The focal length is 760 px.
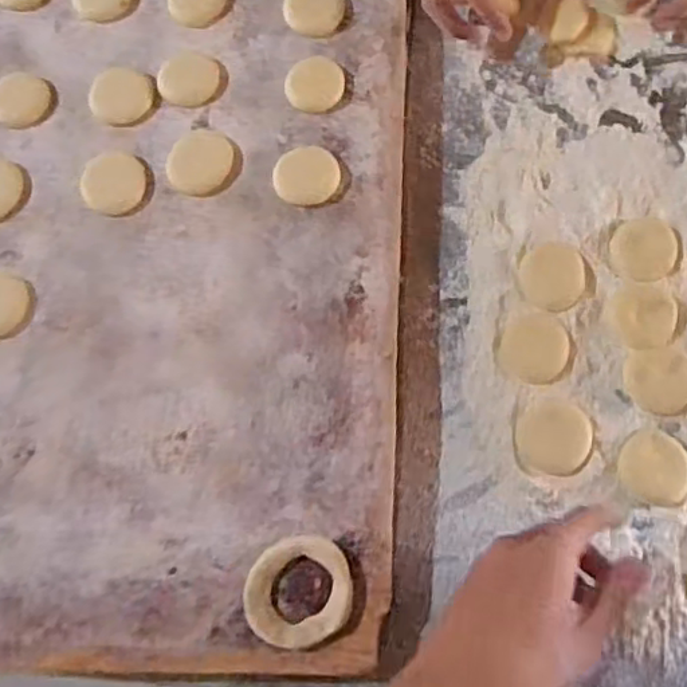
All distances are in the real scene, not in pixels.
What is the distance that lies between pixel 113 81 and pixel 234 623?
418 mm

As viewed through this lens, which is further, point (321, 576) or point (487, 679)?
point (321, 576)

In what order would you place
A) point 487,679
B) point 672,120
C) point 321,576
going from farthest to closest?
point 672,120 > point 321,576 > point 487,679

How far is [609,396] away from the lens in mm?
545

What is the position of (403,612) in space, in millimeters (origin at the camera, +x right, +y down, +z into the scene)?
(43, 175, 538)

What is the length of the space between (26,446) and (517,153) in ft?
1.382

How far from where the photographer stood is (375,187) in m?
0.577

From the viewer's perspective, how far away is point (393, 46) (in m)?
0.600

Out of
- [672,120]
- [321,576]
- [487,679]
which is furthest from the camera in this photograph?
[672,120]

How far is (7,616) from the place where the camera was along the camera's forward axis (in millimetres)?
555

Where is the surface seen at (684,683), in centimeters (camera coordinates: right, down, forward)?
(21.7, 21.2, 49.5)

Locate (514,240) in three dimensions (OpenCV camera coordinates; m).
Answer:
(0.133, -0.080, 0.575)

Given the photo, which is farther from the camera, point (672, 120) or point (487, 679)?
point (672, 120)

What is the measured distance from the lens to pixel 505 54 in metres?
0.616

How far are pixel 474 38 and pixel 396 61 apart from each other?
7.7 cm

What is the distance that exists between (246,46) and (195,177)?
121 mm

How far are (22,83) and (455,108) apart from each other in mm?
360

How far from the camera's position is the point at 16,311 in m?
0.602

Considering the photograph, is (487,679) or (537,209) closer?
(487,679)

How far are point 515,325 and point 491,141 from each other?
0.159 m

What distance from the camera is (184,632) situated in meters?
0.538

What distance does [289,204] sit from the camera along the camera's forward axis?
58.1 centimetres

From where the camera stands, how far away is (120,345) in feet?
1.894
